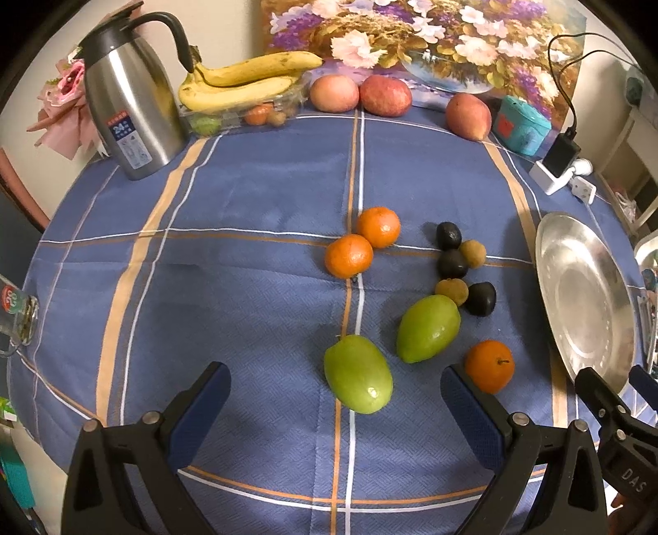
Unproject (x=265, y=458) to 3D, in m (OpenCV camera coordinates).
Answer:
(-0.047, 0.118, 0.144)

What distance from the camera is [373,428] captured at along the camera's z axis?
6.05 inches

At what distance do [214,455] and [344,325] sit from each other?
0.142 meters

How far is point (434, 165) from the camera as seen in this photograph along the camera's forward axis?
26.0cm

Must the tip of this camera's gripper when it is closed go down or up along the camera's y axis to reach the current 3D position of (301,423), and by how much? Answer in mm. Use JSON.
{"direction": "down", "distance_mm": 57}

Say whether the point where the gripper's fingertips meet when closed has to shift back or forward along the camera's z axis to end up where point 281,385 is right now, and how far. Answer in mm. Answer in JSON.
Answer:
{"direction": "forward", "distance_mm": 36}

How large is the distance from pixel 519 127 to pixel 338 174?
32.4 centimetres

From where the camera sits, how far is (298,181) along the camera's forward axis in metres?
0.246

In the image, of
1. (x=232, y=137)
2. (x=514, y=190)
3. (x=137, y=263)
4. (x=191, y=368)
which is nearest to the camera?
(x=191, y=368)

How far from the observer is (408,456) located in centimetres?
14.4

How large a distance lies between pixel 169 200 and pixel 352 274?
23.7 cm

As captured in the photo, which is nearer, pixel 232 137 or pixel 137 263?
pixel 137 263

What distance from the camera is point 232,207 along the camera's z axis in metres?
0.233

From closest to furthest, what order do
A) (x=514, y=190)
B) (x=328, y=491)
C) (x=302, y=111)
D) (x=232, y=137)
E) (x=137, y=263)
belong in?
(x=328, y=491) < (x=137, y=263) < (x=514, y=190) < (x=232, y=137) < (x=302, y=111)

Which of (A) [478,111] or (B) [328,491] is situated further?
(A) [478,111]

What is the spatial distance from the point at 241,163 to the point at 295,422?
0.912 ft

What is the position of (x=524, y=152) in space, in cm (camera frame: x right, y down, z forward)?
(33.5, -23.8, 29.6)

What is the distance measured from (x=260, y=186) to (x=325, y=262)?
12.6 centimetres

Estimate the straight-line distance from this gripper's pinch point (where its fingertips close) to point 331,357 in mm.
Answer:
22

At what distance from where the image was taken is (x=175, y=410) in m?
0.066

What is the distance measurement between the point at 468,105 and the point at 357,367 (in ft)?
1.219

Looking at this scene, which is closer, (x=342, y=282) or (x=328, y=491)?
(x=328, y=491)

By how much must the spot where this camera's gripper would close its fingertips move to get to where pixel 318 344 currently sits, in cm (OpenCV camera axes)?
(-1.0, 0.5, 4.9)

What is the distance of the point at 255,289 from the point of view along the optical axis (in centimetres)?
19.6

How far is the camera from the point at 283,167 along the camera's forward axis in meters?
0.256

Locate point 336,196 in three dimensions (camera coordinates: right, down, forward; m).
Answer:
(0.003, -0.091, 0.237)

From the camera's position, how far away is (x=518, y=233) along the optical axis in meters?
0.222
